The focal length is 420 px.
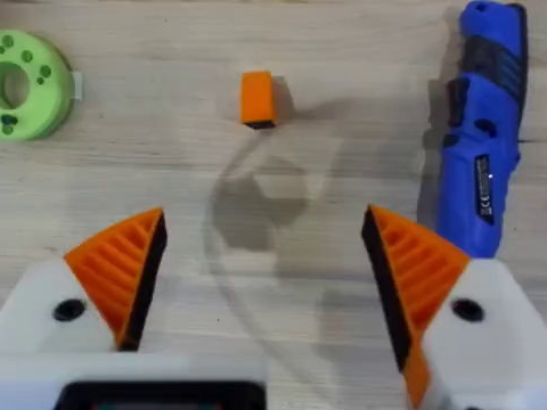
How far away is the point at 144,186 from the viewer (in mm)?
355

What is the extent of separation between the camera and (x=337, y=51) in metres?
0.335

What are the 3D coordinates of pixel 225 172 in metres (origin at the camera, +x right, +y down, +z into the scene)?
(-0.041, -0.028, 0.351)

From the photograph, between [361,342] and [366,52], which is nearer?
[366,52]

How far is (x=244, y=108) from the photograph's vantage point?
263 millimetres

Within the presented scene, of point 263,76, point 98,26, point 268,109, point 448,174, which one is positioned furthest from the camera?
point 98,26

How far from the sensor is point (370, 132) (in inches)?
13.48

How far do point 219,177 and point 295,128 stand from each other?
0.076 m

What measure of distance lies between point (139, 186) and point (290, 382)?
0.716 ft

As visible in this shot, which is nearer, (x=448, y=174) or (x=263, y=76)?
(x=263, y=76)

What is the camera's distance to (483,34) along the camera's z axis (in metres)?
0.299

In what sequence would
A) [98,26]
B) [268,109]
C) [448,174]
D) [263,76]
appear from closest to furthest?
[268,109] < [263,76] < [448,174] < [98,26]

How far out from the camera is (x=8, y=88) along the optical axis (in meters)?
0.344

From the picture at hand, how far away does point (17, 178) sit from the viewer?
0.358 metres

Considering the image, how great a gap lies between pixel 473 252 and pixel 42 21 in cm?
38.9

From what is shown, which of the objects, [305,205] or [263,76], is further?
[305,205]

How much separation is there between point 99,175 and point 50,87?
8.0cm

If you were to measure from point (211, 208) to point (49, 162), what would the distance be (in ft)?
0.483

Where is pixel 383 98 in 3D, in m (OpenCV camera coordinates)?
(0.088, -0.086, 0.339)

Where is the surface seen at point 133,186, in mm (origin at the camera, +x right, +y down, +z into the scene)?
(-121, -16, 355)

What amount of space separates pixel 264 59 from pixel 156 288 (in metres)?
0.218

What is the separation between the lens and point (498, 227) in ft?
1.014

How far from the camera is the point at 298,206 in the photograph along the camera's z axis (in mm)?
353
